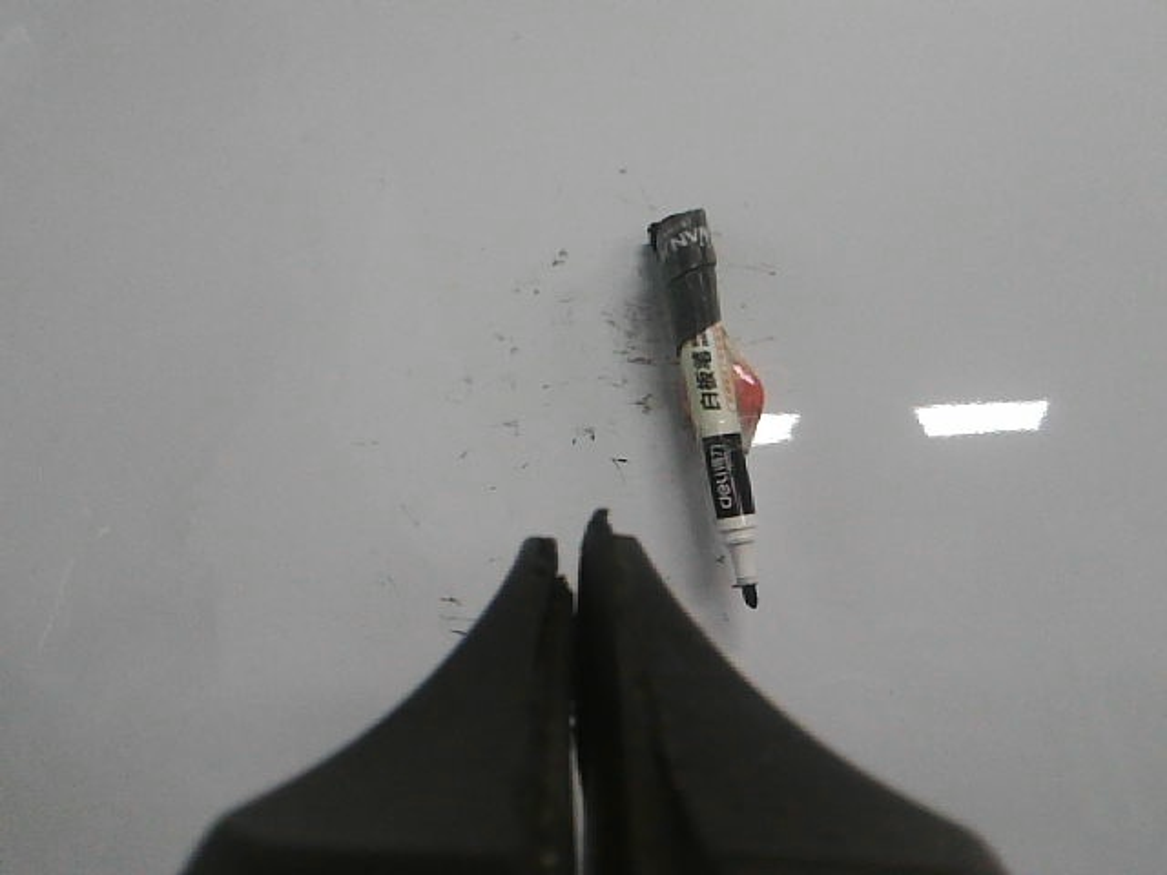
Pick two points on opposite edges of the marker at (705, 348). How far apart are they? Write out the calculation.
True size ≈ 12.3 cm
Opposite edges: (675, 216), (756, 564)
Apparent size = √((756 - 675)² + (564 - 216)²) = 357 px
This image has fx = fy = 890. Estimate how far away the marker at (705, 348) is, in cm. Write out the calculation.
Depth = focal length · true size / apparent size = 890 · 12.3 / 357 = 30.7 cm
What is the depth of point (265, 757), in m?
0.328
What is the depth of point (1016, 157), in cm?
32.9
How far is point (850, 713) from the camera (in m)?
0.313
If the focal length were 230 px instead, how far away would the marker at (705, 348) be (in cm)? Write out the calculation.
Depth = focal length · true size / apparent size = 230 · 12.3 / 357 = 7.9 cm
